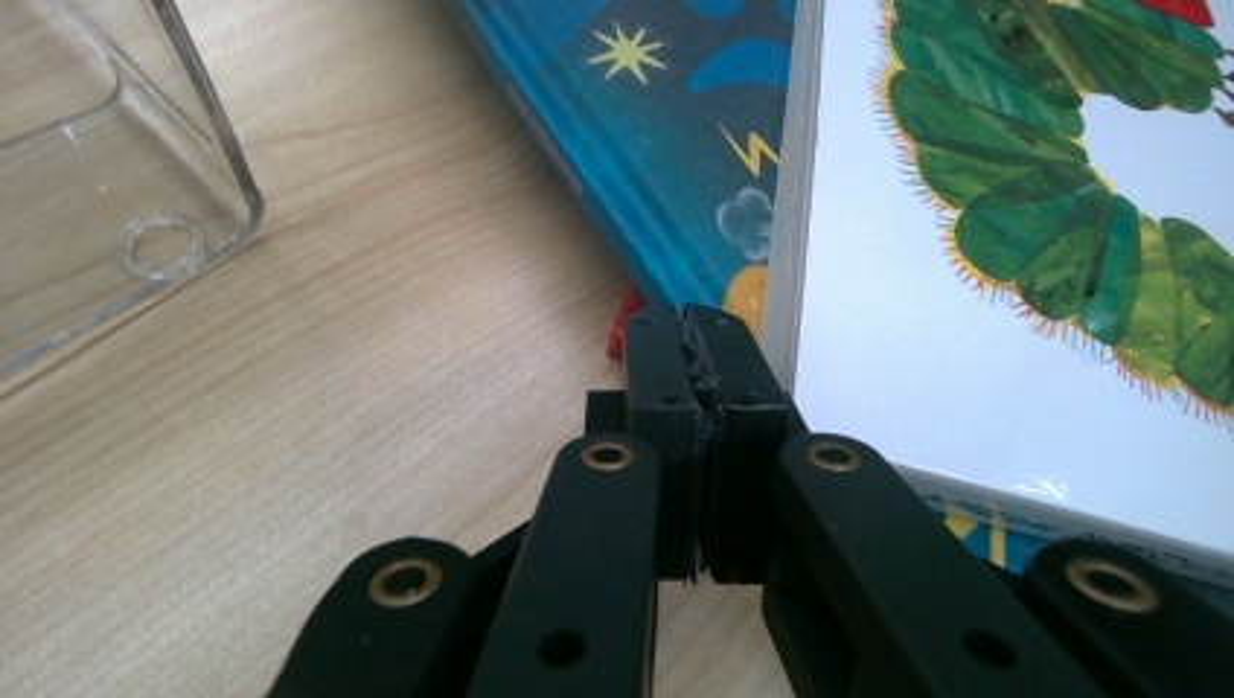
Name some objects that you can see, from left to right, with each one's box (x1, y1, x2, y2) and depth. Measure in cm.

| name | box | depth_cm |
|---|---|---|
| clear plastic container | [0, 0, 262, 396] | 13.2 |
| blue book | [448, 0, 795, 329] | 13.0 |
| small red object | [605, 285, 649, 361] | 13.9 |
| white caterpillar book | [763, 0, 1234, 587] | 11.3 |

